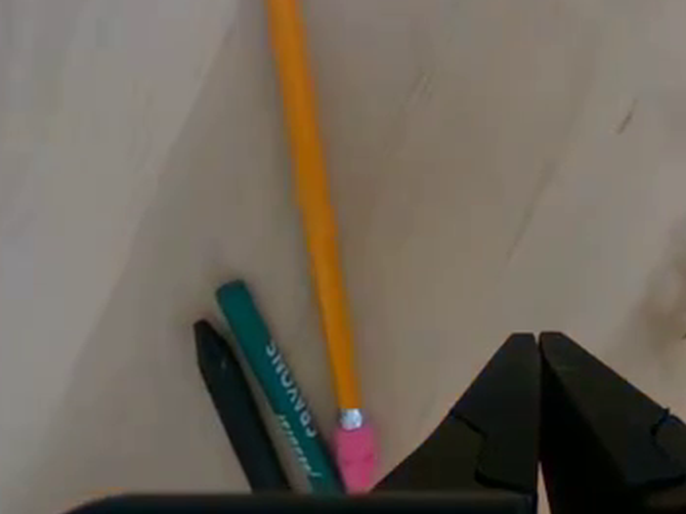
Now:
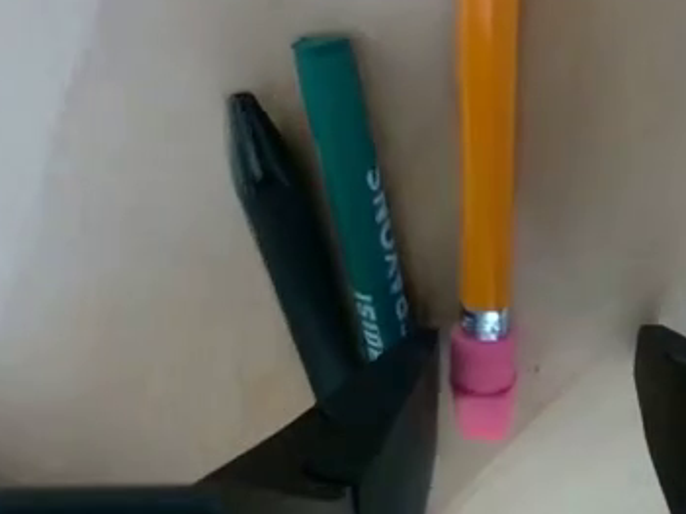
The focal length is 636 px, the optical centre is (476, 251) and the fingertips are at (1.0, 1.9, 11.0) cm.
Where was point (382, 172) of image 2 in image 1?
[276, 346]
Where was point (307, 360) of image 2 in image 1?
[247, 467]
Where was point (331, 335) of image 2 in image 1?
[262, 446]
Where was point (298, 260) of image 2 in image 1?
[237, 405]
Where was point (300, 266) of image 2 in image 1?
[238, 408]
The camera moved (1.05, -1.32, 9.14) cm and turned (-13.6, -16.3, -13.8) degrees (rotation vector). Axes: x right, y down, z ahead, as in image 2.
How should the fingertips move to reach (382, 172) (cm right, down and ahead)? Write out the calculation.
Match in image 1: (276, 346)
Lens distortion: small
Without the rotation = (276, 346) rotated by (13.6, 16.3, 13.8) degrees = (464, 167)
Parallax in x = 464 − 382 = 82 px
Pixels from centre = 464 − 476 = -12 px
Depth = (focal length × move right − pixels from centre × move ahead) / parallax = (636 × 1.05 − (-12) × 9.14) / 82 = (667.8 − (-109.68)) / 82 = 777.48 / 82 = 9.5 cm
Right of the camera = (x − centre x) × depth / focal length = (382 − 476) × 9.5 / 636 = -1.4 cm
Down from the camera = (y − centre y) × depth / focal length = (172 − 251) × 9.5 / 636 = -1.2 cm
From the fingertips = (right, down, depth) − fingertips = (-1.4, -1.2, 9.5) − (1.0, 1.9, 11.0) = (-2.4, -3.1, -1.5) cm
Would closing now pinch that exact spot? no
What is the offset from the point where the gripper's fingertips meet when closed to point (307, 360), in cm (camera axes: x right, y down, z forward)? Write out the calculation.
Match in image 1: (247, 467)
Lens distortion: small
Without the rotation = (247, 467) rotated by (13.6, 16.3, 13.8) degrees = (419, 267)
Parallax in x = 419 − 307 = 112 px
Pixels from centre = 419 − 476 = -57 px
Depth = (focal length × move right − pixels from centre × move ahead) / parallax = (636 × 1.05 − (-57) × 9.14) / 112 = (667.8 − (-520.98)) / 112 = 1188.78 / 112 = 10.6 cm
Right of the camera = (x − centre x) × depth / focal length = (307 − 476) × 10.6 / 636 = -2.8 cm
Down from the camera = (y − centre y) × depth / focal length = (360 − 251) × 10.6 / 636 = 1.8 cm
From the fingertips = (right, down, depth) − fingertips = (-2.8, 1.8, 10.6) − (1.0, 1.9, 11.0) = (-3.8, -0.1, -0.4) cm
Would closing now pinch that exact spot? maybe
